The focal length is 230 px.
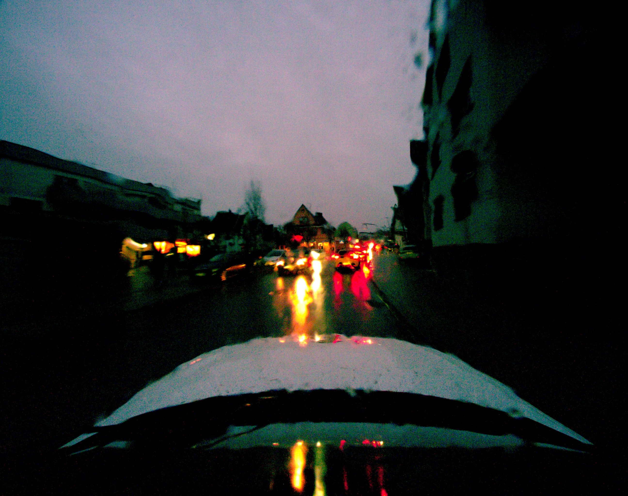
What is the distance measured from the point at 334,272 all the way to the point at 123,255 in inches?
445

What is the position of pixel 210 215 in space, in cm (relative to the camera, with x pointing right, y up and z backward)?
(-952, 266, -2066)

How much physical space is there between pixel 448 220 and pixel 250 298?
7.71m

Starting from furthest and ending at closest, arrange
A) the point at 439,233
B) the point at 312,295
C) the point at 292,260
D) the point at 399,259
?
the point at 399,259
the point at 292,260
the point at 439,233
the point at 312,295

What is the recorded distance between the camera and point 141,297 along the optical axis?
7.99 metres

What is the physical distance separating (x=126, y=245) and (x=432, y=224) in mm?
15248

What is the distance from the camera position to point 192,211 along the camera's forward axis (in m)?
39.2

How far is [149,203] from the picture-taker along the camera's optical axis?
101 feet

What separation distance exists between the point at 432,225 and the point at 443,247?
10.3 feet

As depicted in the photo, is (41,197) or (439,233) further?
(41,197)

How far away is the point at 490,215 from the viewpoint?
17.2 feet

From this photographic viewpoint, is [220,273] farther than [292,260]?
No

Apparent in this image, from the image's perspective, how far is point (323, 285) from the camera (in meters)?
9.36

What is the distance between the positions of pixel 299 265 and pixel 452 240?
9195mm

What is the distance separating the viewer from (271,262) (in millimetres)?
19164

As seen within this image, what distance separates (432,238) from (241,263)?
10.6 metres

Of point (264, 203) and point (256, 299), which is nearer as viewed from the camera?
point (256, 299)

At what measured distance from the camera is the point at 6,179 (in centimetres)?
1828

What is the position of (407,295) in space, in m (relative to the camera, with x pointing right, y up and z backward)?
(2.66, -1.44, -7.00)

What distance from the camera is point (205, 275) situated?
11470 millimetres

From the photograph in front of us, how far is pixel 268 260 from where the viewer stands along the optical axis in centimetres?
1924

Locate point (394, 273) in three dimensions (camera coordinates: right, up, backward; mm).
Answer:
(4155, -1423, -12827)

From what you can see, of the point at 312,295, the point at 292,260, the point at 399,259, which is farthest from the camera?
the point at 399,259
